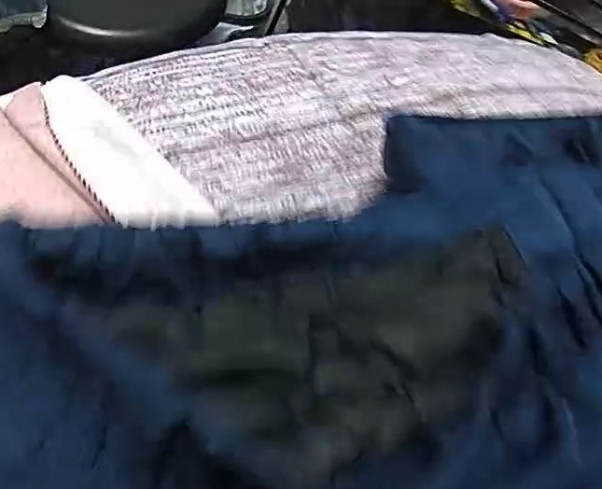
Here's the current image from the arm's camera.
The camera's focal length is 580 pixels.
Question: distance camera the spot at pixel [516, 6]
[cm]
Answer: 58.9cm

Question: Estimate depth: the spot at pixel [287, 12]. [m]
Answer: 1.092m

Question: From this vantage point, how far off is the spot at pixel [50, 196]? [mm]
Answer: 277mm

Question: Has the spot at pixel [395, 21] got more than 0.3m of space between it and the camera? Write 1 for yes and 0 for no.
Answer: 1

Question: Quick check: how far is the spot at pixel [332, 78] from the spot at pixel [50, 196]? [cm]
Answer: 19.1cm

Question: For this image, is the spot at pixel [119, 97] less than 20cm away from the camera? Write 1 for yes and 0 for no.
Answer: 0

